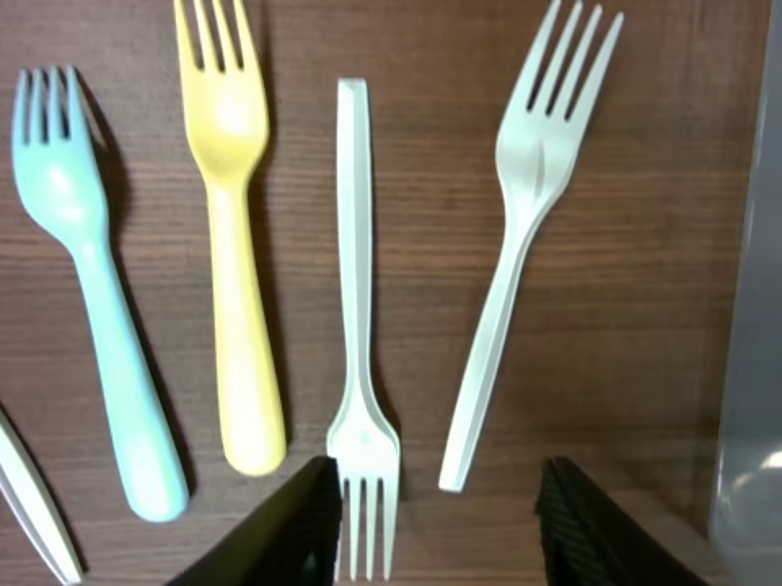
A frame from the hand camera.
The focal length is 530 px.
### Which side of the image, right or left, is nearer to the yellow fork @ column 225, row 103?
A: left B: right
A

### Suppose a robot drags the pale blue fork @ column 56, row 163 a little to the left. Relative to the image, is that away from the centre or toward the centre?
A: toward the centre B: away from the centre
B

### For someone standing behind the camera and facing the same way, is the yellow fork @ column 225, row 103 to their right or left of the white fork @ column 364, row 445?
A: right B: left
B

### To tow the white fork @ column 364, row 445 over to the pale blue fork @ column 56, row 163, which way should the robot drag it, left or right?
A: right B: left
B

